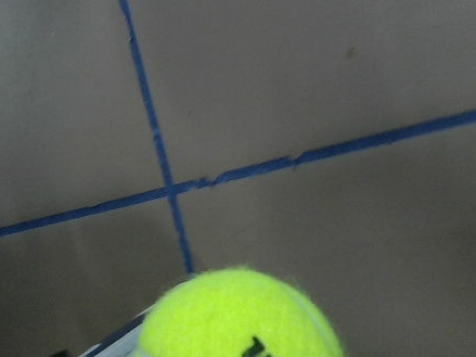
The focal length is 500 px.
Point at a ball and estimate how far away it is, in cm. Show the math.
Pixel: (236, 324)
Edge pixels: (143, 324), (330, 324)
Size in the image = 330 - 143 = 187 px
Real size ≈ 5.1 cm
Distance = focal length * real size / size in the image = 500 * 5.1 / 187 = 13.6 cm
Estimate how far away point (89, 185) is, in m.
0.541
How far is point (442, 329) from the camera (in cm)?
39.1
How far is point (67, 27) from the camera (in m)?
0.560
